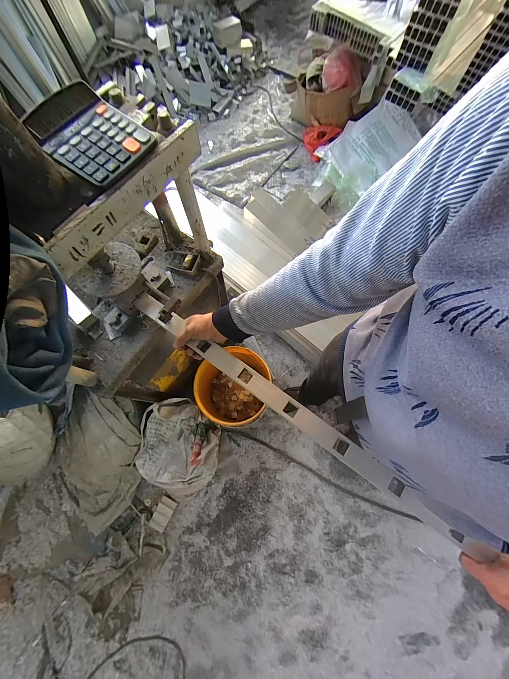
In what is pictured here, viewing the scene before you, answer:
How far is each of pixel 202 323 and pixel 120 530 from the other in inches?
42.22

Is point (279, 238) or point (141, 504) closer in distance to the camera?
point (141, 504)

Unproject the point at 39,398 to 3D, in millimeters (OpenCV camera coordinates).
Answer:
(-243, 66, 286)

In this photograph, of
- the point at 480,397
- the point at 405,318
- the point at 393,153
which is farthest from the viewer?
the point at 393,153

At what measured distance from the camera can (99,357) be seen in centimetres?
60.1

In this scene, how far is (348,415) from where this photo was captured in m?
0.443

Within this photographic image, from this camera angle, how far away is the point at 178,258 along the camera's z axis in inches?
26.68

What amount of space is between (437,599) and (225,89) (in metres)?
3.113

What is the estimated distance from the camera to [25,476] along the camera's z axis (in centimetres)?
97.2

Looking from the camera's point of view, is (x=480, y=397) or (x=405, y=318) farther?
(x=405, y=318)

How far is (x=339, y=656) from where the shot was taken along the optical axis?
0.958 m

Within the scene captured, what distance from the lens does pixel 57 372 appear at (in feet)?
1.063

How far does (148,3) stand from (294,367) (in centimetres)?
262.2

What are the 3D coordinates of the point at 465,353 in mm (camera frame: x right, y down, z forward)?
(154, 10, 185)

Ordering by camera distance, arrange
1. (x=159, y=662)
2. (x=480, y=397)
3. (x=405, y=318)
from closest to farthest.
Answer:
(x=480, y=397), (x=405, y=318), (x=159, y=662)

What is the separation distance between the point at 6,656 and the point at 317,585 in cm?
119.4

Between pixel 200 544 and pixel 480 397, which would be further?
pixel 200 544

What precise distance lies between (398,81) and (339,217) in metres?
0.606

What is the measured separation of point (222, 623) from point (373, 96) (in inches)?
106.68

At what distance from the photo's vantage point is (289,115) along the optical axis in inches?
73.31

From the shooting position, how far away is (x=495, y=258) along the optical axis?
0.153m

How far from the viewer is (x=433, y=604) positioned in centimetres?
101.8

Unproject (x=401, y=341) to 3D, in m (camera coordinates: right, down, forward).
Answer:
(0.194, 0.003, 0.335)
